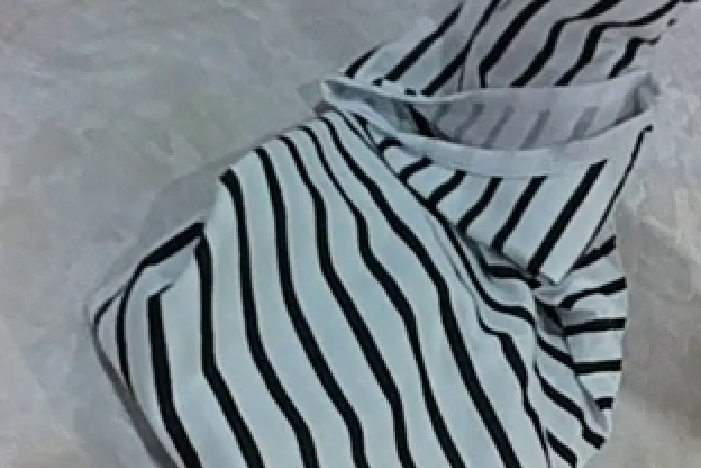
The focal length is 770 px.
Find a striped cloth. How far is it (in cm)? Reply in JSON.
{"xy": [367, 356], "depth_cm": 27.8}
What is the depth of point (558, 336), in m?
0.33
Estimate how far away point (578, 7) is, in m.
0.28
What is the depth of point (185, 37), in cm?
37.0
